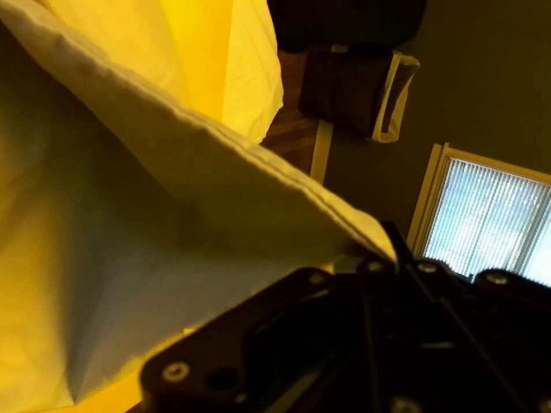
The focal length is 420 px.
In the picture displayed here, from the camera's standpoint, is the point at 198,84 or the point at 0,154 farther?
the point at 198,84

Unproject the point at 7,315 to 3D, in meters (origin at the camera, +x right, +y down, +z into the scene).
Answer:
(-0.156, 0.064, 0.255)

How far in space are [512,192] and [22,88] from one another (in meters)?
2.54

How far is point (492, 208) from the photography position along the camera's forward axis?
240.4cm

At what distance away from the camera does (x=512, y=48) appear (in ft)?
6.52

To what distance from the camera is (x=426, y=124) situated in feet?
7.86

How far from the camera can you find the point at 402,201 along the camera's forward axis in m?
2.71

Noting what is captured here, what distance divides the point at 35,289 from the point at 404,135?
2.47 metres

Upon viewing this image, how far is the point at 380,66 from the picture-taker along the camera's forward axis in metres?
2.20

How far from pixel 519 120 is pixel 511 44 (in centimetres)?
38.0

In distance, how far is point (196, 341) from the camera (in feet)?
0.31

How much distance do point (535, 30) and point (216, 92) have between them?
2125mm

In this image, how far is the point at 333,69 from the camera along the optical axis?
2.37 m

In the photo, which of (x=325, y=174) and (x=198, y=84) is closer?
(x=198, y=84)

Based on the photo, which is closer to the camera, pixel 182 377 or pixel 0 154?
pixel 182 377

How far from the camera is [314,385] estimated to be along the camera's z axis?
8.6cm

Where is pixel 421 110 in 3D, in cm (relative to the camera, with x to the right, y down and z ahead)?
(83.7, -54.8, 237.3)

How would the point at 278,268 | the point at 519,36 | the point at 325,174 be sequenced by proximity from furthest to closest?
the point at 325,174 → the point at 519,36 → the point at 278,268

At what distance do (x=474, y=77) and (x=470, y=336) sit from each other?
238.4 cm

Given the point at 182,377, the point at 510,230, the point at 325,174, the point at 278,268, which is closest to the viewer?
the point at 182,377

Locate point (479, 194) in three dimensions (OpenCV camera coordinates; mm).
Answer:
(1203, -73, 2423)

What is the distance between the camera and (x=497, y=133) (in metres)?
2.18

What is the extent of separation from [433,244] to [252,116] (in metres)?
2.17
